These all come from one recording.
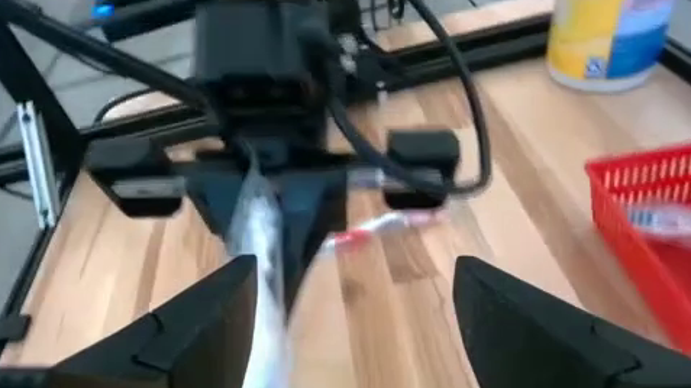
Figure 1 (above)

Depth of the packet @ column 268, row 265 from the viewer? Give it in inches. 7.6 inches
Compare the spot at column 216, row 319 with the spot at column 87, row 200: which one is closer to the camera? the spot at column 216, row 319
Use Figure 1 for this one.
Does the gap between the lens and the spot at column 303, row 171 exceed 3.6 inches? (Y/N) Y
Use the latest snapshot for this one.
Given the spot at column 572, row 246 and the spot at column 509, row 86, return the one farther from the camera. the spot at column 509, row 86
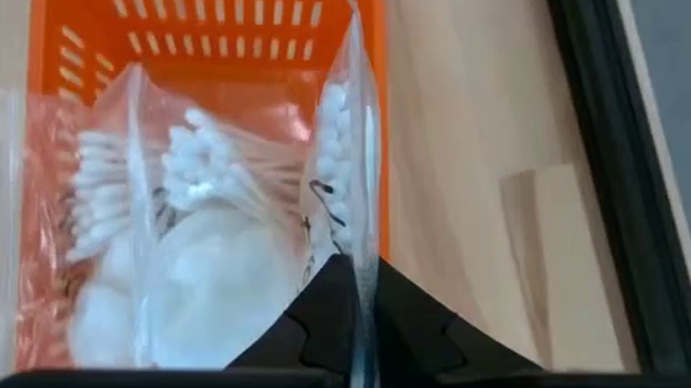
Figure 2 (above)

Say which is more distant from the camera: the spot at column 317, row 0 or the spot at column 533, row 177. the spot at column 533, row 177
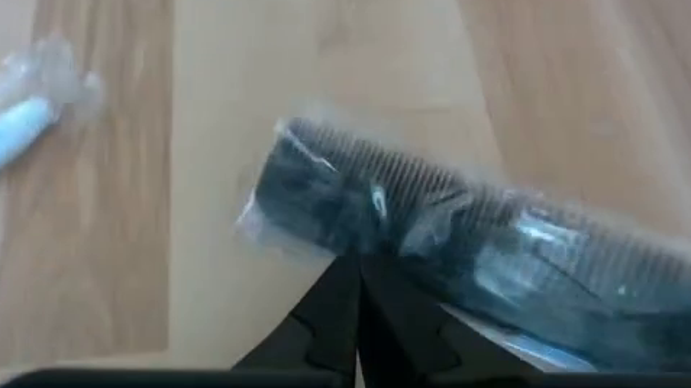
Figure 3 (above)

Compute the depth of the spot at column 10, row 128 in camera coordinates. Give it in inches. 4.7 inches
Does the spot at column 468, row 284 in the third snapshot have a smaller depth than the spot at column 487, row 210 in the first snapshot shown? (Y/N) Y
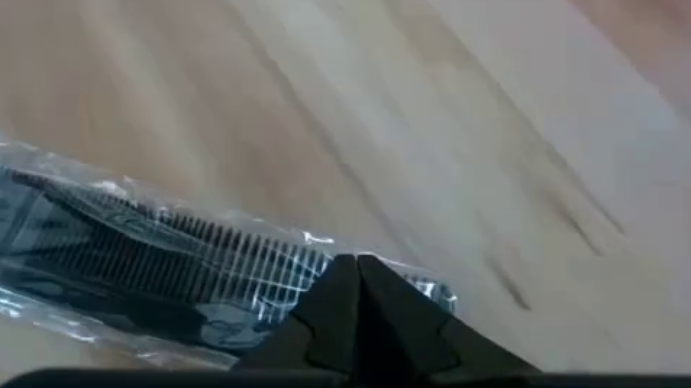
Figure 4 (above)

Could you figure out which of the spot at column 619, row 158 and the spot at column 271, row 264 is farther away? the spot at column 619, row 158
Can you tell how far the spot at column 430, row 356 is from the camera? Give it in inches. 2.5 inches
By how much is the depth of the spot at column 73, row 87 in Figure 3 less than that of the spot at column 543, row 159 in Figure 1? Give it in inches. 13.5 inches
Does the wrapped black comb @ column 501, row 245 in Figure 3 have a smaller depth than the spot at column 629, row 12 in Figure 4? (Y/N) Y
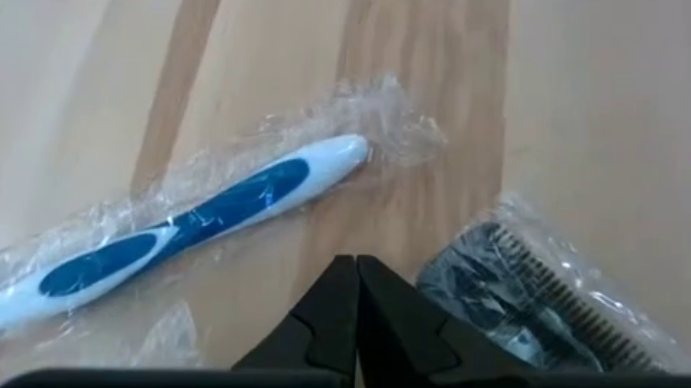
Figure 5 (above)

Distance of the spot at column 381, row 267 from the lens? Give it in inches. 3.8 inches
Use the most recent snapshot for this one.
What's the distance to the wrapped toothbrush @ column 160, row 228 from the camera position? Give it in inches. 4.4 inches
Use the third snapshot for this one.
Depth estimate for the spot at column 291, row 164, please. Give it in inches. 4.8 inches
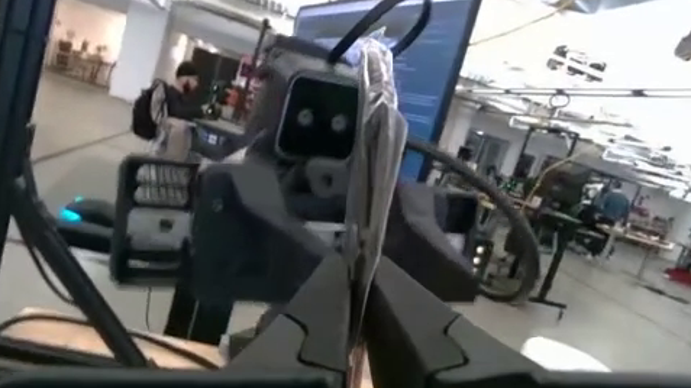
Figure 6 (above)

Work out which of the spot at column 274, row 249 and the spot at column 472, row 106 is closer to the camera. the spot at column 274, row 249
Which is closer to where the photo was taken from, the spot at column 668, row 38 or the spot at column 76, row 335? the spot at column 76, row 335
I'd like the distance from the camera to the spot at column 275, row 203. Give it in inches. 6.9 inches
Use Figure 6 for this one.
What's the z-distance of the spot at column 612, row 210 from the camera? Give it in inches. 203.5 inches
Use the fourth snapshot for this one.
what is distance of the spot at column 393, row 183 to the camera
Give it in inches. 4.6 inches
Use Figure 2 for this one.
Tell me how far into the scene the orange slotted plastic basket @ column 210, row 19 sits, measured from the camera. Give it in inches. 6.5 inches
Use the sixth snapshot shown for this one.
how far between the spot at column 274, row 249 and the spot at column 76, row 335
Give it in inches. 22.4 inches
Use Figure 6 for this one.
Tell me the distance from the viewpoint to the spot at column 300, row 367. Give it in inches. 2.3 inches
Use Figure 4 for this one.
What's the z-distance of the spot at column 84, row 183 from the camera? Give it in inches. 4.2 inches
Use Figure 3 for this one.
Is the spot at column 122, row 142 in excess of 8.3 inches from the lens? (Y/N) N
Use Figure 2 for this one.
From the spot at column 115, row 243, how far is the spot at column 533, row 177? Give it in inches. 7.2 inches
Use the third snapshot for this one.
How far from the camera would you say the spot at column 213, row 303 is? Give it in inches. 4.3 inches
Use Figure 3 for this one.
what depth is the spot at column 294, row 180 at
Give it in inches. 4.7 inches
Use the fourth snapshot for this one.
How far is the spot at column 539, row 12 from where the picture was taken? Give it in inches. 5.7 inches
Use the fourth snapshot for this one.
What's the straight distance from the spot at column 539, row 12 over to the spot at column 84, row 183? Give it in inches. 5.3 inches
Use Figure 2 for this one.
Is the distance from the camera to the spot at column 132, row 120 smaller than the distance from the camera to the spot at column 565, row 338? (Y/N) Y
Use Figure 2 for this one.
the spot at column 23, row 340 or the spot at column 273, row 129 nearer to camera the spot at column 23, row 340
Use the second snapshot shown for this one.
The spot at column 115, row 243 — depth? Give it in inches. 5.5 inches
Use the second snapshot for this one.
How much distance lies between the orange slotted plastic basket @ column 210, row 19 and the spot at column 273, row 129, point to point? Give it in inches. 2.0 inches
